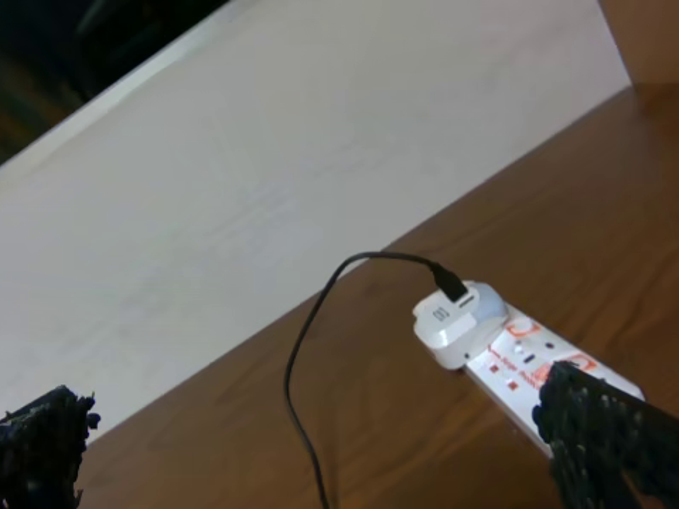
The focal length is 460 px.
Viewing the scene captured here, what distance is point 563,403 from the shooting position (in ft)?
0.285

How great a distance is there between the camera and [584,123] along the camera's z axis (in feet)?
2.179

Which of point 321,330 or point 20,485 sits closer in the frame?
point 20,485

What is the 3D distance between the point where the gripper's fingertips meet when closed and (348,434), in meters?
0.329

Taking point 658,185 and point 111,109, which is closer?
point 658,185

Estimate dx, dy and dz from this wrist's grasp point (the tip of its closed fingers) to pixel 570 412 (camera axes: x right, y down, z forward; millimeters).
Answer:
(50, -7, -10)

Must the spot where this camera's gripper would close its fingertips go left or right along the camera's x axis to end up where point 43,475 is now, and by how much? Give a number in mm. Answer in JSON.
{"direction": "left", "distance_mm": 42}

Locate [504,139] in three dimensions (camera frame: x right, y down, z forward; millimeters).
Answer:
(227, -160, 660)

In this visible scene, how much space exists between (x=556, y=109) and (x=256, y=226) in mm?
447

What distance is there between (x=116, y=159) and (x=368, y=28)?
35.5 cm

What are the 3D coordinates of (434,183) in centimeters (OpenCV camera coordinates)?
(13.1, -10.0, 65.4)

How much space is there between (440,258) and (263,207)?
23.5 cm

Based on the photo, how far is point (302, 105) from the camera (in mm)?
584

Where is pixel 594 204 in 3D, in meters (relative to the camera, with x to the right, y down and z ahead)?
(0.261, -0.052, 0.497)

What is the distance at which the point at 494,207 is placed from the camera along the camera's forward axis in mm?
599

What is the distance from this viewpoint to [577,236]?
467 mm

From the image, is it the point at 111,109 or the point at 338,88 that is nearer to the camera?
the point at 111,109

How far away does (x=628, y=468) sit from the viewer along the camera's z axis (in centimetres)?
7.2

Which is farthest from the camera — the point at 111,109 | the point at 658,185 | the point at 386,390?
the point at 111,109

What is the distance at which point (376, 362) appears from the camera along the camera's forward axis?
1.516 feet

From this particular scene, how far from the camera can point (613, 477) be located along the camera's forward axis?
3.06 inches

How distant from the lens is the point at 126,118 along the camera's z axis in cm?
53.8

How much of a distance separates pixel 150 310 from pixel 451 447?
435 mm

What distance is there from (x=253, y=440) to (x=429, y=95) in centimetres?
47.6

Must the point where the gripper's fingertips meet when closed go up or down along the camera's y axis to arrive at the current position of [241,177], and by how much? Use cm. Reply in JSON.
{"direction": "up", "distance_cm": 13.5}

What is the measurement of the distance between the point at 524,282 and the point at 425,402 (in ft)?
0.507

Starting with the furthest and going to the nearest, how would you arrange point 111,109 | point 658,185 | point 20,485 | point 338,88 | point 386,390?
point 338,88 > point 111,109 > point 658,185 > point 386,390 > point 20,485
